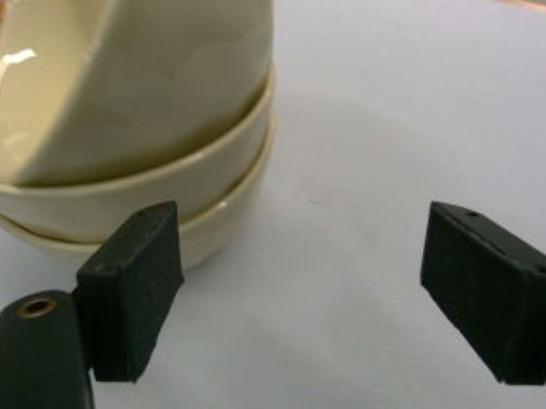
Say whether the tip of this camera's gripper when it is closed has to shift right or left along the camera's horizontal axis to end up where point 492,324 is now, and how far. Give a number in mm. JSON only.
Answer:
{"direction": "right", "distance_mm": 37}

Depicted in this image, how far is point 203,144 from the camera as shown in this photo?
0.111m

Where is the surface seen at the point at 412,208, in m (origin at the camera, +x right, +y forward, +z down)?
(0.077, 0.207, 0.002)

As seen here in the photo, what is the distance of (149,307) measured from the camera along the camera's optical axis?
7.6 centimetres

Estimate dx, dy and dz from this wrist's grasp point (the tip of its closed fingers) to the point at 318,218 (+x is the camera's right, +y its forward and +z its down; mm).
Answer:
(17, 90, -1)

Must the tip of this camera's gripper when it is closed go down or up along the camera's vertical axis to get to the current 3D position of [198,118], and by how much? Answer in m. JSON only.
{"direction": "up", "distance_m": 0.033}

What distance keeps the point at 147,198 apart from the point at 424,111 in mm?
215

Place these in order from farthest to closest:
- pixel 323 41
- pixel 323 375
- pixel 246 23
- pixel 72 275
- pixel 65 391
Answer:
1. pixel 323 41
2. pixel 72 275
3. pixel 323 375
4. pixel 246 23
5. pixel 65 391

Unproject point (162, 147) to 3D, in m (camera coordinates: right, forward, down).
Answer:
(-0.030, 0.102, -0.016)

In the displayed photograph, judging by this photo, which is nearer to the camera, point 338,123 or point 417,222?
point 417,222

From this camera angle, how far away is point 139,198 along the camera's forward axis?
104mm

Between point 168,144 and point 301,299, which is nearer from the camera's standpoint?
point 168,144

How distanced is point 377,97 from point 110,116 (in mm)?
218

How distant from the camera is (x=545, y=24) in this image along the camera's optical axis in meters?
0.325

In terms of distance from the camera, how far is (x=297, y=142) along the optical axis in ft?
0.780

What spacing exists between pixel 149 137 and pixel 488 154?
0.216 meters

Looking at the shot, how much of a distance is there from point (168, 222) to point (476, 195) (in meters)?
0.189

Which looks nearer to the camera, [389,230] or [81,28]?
[81,28]

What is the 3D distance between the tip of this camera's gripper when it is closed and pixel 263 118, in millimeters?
43

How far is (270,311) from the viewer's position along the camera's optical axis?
0.566 ft

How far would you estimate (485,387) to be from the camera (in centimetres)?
15.4

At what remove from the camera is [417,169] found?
0.224 m

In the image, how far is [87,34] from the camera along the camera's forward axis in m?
0.158

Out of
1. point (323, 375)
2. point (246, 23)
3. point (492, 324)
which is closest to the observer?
point (492, 324)

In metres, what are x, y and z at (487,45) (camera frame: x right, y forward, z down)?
(0.176, 0.306, -0.131)

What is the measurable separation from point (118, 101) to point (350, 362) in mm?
137

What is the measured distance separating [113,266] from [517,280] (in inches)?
2.91
